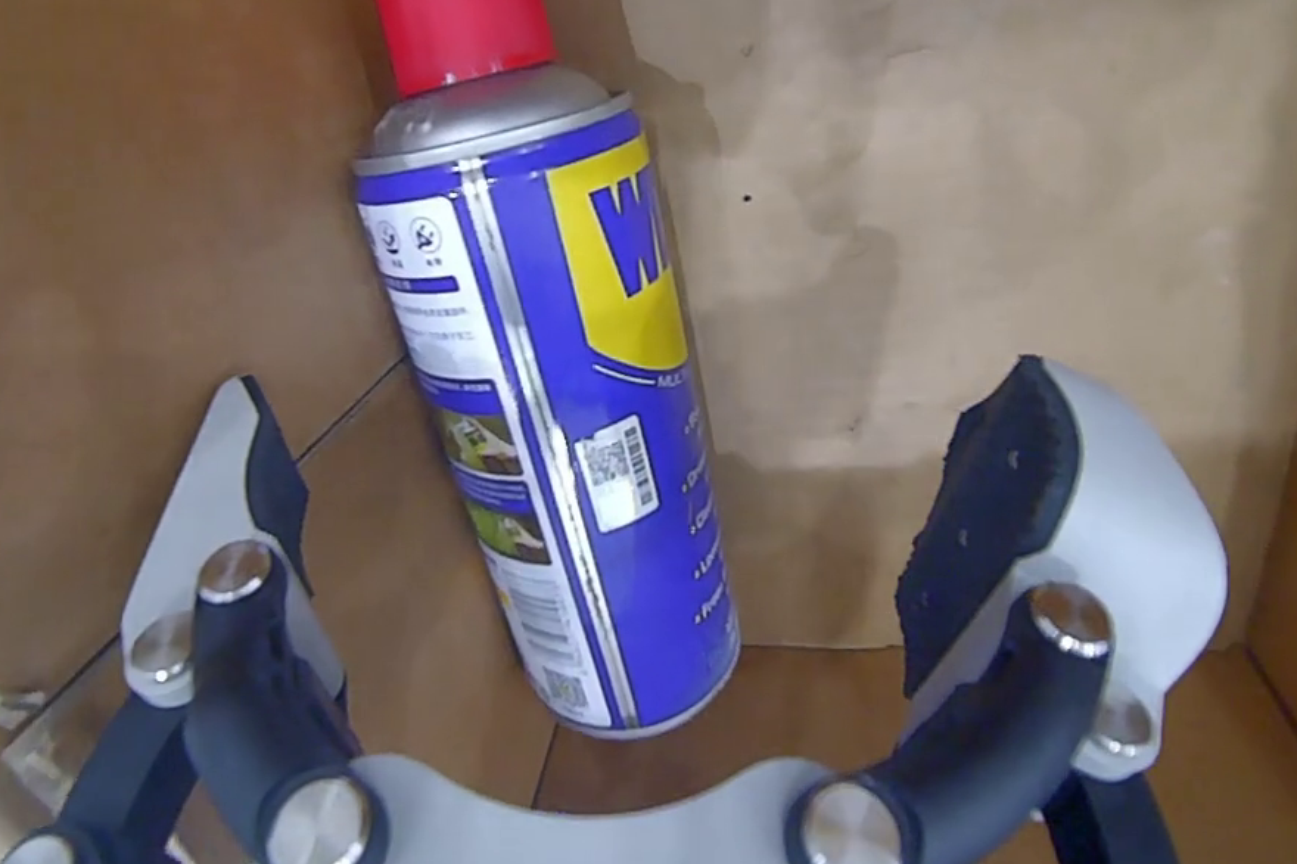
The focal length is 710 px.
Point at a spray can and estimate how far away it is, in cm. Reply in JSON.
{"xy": [506, 185], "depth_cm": 12.8}
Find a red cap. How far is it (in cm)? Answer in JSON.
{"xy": [460, 2], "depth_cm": 13.0}
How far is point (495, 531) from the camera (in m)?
0.166
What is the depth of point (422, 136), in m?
0.130
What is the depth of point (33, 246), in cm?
9.0
